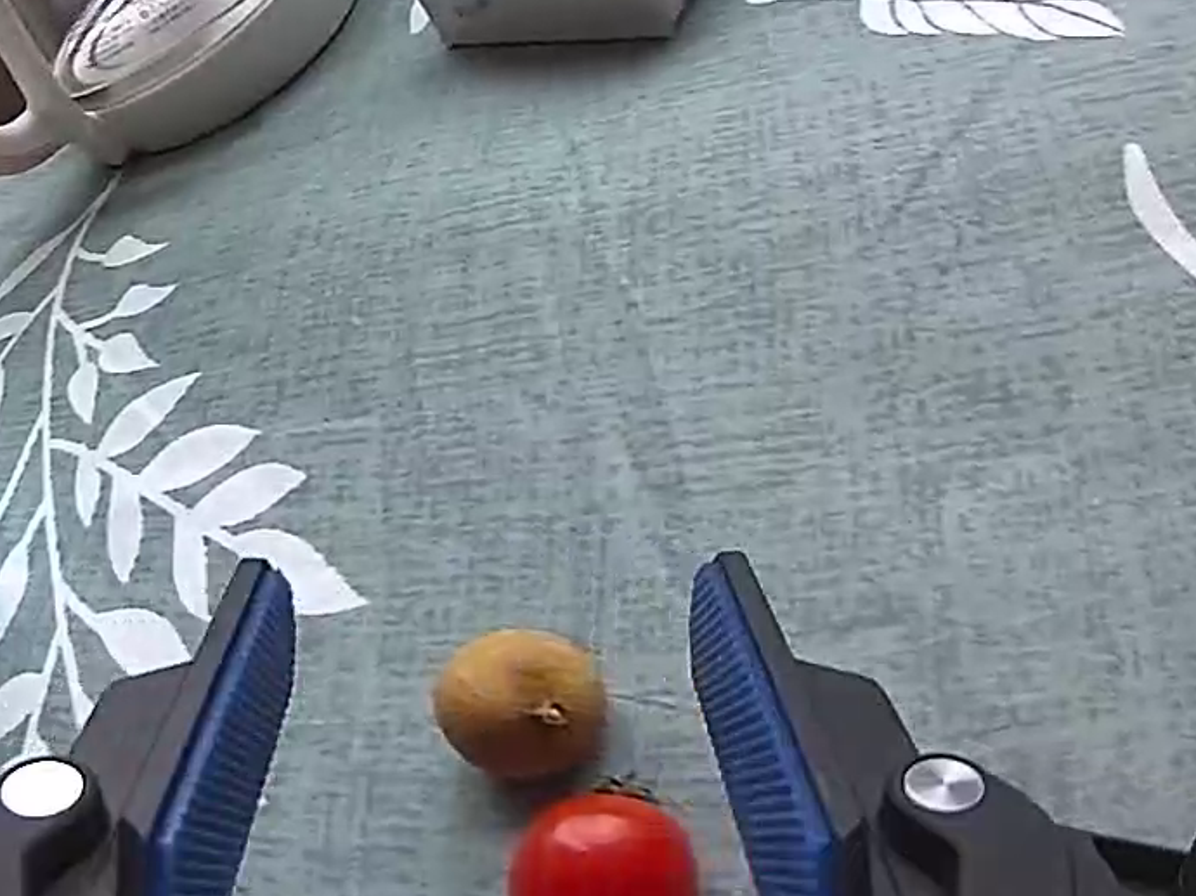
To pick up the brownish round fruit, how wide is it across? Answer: 30 millimeters.
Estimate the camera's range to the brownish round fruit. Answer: 167 millimeters.
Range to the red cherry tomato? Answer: 139 millimeters.
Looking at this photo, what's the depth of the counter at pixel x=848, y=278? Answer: 217 millimeters.
